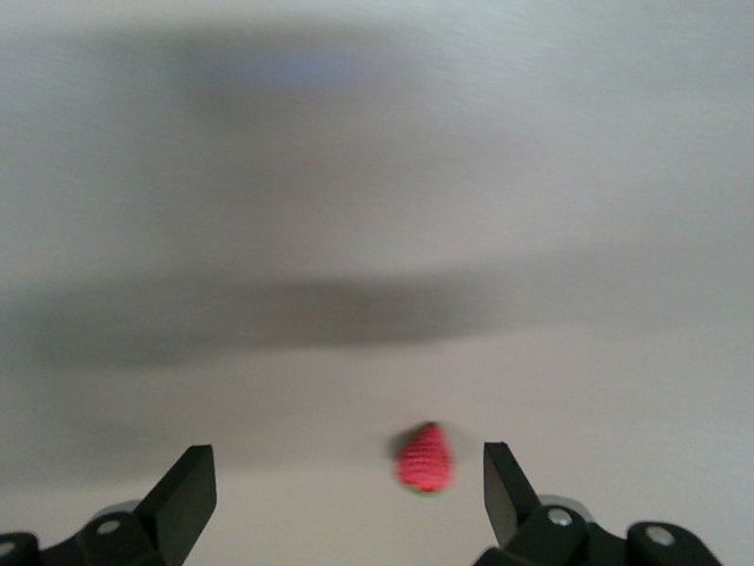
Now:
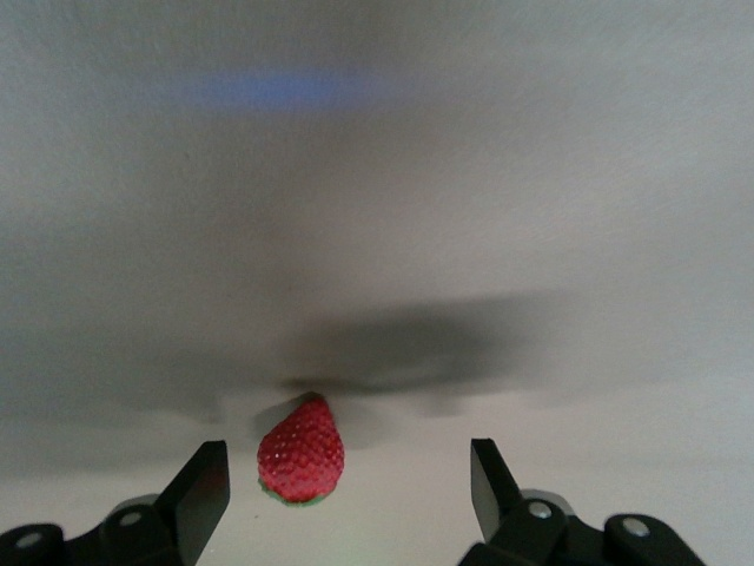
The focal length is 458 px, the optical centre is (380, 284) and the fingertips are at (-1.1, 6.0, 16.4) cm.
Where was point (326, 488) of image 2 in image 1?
[444, 482]
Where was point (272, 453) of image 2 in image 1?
[407, 459]
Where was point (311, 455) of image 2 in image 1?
[433, 459]
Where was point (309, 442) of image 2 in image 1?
[430, 450]
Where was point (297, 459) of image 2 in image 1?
[423, 462]
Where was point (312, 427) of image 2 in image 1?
[432, 441]
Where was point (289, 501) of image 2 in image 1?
[419, 493]
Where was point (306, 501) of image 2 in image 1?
[432, 492]
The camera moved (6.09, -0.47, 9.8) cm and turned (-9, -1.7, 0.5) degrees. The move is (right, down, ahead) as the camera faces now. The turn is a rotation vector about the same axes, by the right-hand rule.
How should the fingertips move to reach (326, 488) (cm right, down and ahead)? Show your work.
In image 1: (444, 482)
Lens distortion: small
Without the rotation = (444, 482) rotated by (9, 1.7, -0.5) degrees = (456, 402)
Shift in x = 456 - 326 = 130 px
Pixels from centre = 456 - 380 = 76 px
Depth = (focal length × move right - pixels from centre × move ahead) / shift = (458 × 6.09 - 76 × 9.8) / 130 = (2789.22 - 744.8) / 130 = 2044.42 / 130 = 15.7 cm
Right of the camera = (x - centre x) × depth / focal length = (326 - 380) × 15.7 / 458 = -1.9 cm
Down from the camera = (y - centre y) × depth / focal length = (488 - 284) × 15.7 / 458 = 7.0 cm
Offset = (right, down, depth) - fingertips = (-1.9, 7.0, 15.7) - (-1.1, 6.0, 16.4) = (-0.8, 1.0, -0.7) cm
Between the fingers? yes
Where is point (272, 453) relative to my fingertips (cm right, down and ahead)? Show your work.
In image 1: (407, 459)
Lens distortion: small
Without the rotation = (407, 459) rotated by (9, 1.7, -0.5) degrees = (420, 381)
Shift in x = 420 - 272 = 148 px
Pixels from centre = 420 - 380 = 40 px
Depth = (focal length × move right - pixels from centre × move ahead) / shift = (458 × 6.09 - 40 × 9.8) / 148 = (2789.22 - 392) / 148 = 2397.22 / 148 = 16.2 cm
Right of the camera = (x - centre x) × depth / focal length = (272 - 380) × 16.2 / 458 = -3.8 cm
Down from the camera = (y - centre y) × depth / focal length = (453 - 284) × 16.2 / 458 = 6.0 cm
Offset = (right, down, depth) - fingertips = (-3.8, 6.0, 16.2) - (-1.1, 6.0, 16.4) = (-2.7, 0.0, -0.2) cm
Between the fingers? maybe
